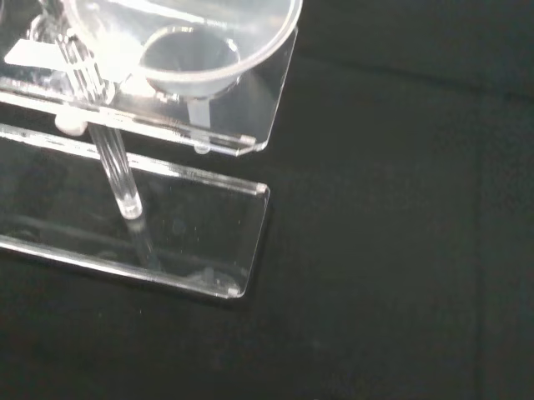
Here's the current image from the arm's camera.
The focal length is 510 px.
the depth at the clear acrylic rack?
I'd estimate 39.4 cm.
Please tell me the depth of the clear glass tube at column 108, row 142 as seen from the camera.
It's roughly 30.2 cm from the lens.
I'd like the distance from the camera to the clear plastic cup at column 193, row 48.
It's 21.7 cm away.
